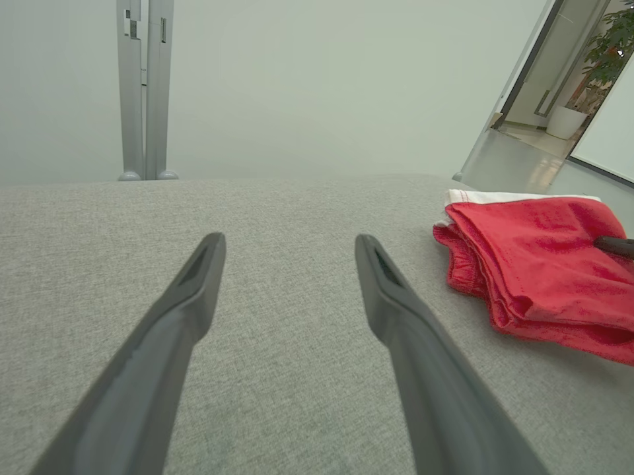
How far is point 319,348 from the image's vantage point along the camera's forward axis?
18.9cm

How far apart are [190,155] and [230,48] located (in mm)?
207

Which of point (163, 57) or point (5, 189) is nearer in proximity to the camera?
point (5, 189)

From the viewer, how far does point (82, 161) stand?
1.644 feet

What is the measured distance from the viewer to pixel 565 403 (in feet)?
0.714

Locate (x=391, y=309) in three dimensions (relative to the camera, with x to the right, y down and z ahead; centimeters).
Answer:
(1.8, 1.8, 8.2)

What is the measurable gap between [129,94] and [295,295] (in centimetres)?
48.3

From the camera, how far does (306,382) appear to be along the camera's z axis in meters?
0.169

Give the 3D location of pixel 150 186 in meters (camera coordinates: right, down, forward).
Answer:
(-0.165, -0.052, 0.303)

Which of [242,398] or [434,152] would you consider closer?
[242,398]

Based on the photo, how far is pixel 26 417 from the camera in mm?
115

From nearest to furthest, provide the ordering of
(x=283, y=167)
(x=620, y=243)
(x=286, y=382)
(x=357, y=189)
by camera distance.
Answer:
(x=286, y=382) < (x=620, y=243) < (x=357, y=189) < (x=283, y=167)

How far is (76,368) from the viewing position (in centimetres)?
13.7

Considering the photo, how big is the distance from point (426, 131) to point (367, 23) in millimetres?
381

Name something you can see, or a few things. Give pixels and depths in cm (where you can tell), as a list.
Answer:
- open doorway (570, 66)
- leafy green potted plant (610, 39)
- glossy pale floor (524, 165)
- pale grey metal post (146, 93): 50.0 cm

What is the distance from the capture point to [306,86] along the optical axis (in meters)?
0.654

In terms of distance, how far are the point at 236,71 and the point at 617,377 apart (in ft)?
2.070

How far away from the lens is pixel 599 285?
262 mm
